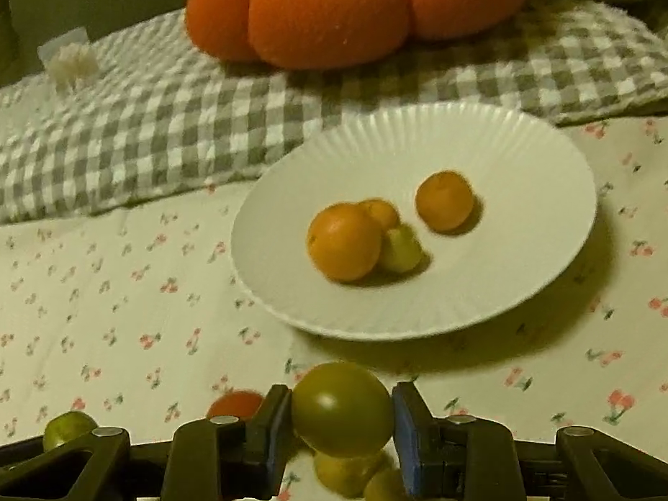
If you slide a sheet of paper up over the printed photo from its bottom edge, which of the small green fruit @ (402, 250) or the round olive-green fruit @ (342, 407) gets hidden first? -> the round olive-green fruit
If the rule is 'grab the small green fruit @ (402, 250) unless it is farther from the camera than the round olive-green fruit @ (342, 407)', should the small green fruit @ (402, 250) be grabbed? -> no
